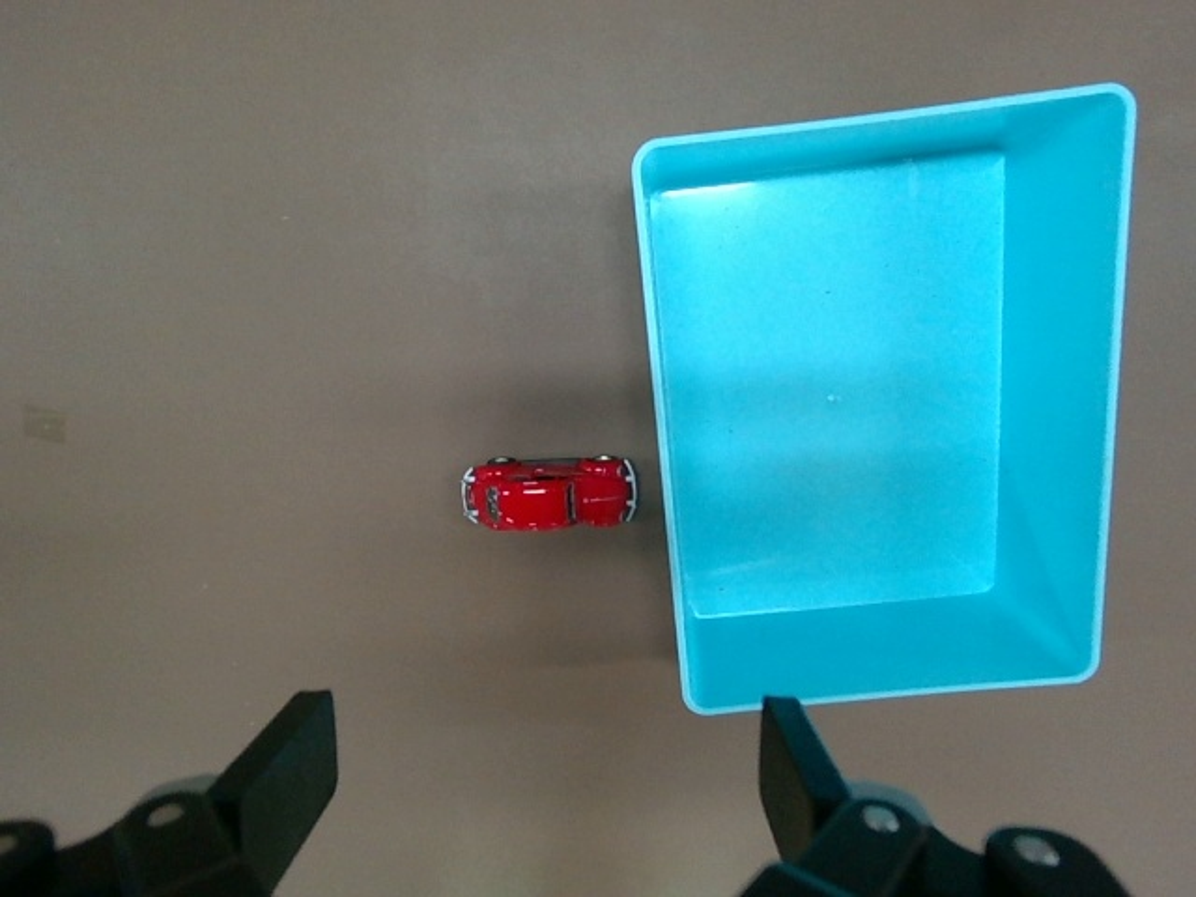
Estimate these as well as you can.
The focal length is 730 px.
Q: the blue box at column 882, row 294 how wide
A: 256 mm
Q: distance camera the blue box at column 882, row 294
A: 460 mm
